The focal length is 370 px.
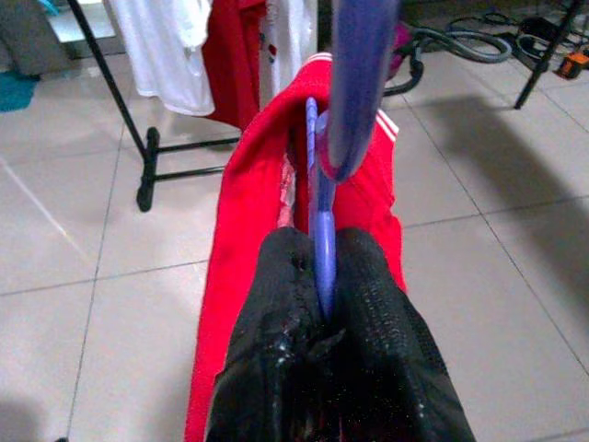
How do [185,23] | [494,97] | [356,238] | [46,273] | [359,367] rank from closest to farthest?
[359,367] < [356,238] < [185,23] < [46,273] < [494,97]

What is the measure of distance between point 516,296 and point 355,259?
0.969 meters

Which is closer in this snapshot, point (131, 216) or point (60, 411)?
point (60, 411)

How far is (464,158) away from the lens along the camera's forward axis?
45.94 inches

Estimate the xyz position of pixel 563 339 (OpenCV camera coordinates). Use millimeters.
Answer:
(587, 273, 811)

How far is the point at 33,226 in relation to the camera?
1.065 m

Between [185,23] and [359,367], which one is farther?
[185,23]

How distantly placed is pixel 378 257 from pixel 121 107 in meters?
1.104

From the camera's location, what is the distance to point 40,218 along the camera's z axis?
3.554 feet

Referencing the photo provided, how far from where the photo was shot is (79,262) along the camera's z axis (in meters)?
0.982

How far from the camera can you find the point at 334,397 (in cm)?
6.2

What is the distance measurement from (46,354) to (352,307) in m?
1.011

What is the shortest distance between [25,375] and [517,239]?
1.222 m

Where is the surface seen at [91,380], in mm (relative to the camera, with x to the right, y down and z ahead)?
(-444, 360, 798)

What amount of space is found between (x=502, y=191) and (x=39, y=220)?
4.440 ft

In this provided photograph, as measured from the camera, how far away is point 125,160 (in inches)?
48.00

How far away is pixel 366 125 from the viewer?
5.9 centimetres

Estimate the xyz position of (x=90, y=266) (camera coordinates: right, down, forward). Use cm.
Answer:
(-54.4, 13.7, 97.4)

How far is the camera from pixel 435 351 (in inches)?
2.41

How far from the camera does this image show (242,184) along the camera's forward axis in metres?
0.156

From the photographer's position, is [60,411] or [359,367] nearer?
[359,367]

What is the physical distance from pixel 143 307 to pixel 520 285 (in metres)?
0.914

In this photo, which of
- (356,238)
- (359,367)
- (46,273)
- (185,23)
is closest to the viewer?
(359,367)
